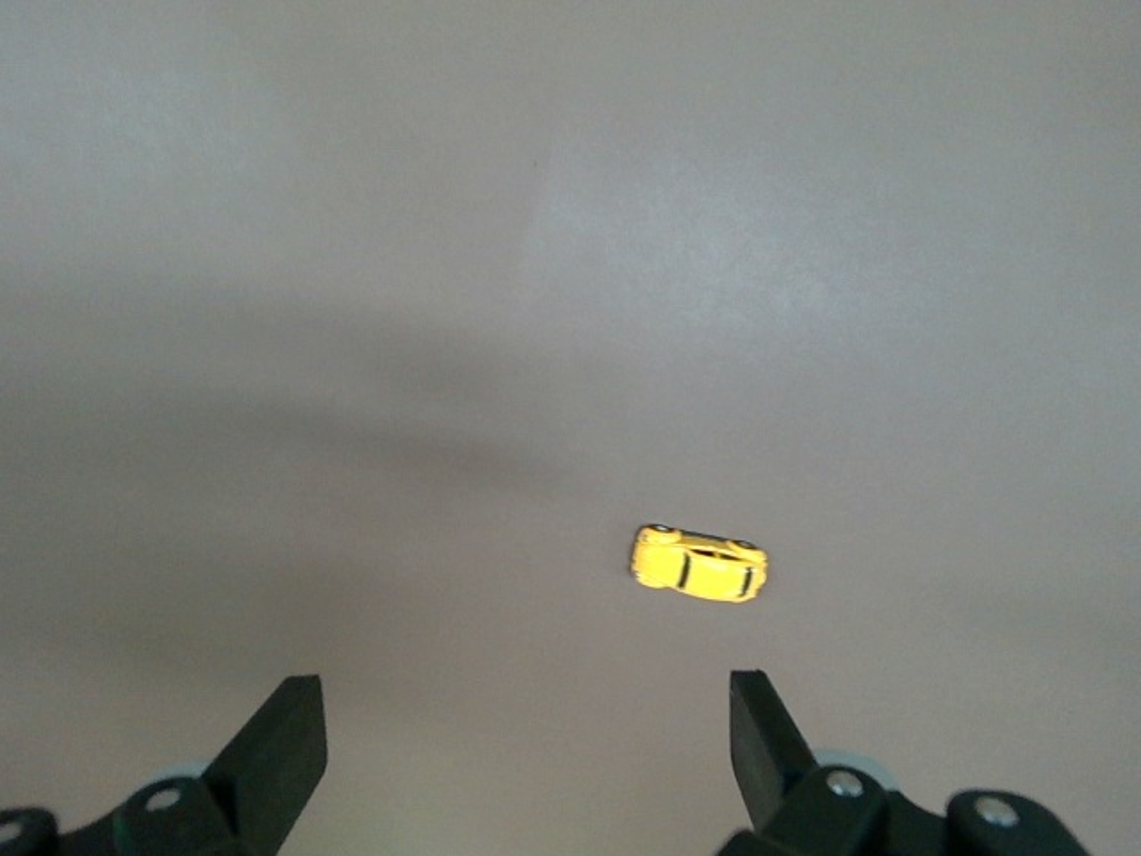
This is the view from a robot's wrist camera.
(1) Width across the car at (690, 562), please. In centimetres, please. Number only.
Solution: 5.0
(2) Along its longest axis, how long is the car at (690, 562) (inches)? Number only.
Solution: 4.1
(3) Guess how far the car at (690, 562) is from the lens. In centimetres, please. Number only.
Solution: 53.0
